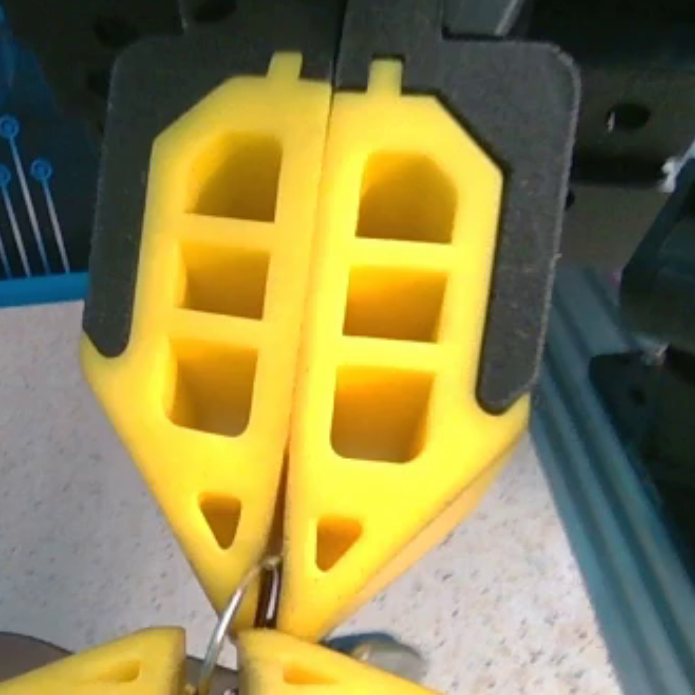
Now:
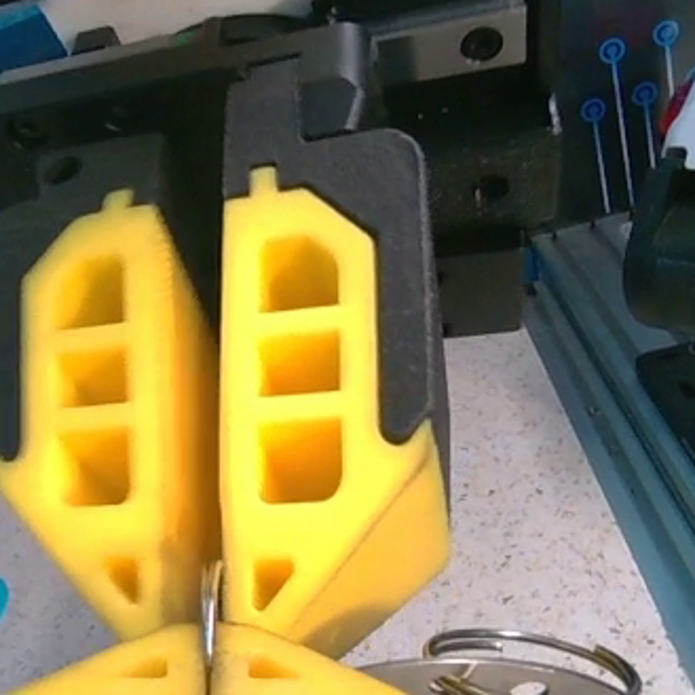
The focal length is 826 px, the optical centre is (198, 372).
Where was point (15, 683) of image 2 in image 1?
out of view
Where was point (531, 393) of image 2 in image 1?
hidden
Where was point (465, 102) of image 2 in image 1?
moved
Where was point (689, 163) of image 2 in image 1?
out of view
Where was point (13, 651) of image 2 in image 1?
out of view
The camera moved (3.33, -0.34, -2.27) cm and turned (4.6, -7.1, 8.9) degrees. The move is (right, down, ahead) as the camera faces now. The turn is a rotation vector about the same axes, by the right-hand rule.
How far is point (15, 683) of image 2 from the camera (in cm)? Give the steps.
Same point in image 1: out of view, so can't triangulate
Depth ~ 44.7 cm
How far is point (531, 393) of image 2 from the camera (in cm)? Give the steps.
Same point in image 1: hidden, so can't triangulate
Depth ~ 49.5 cm
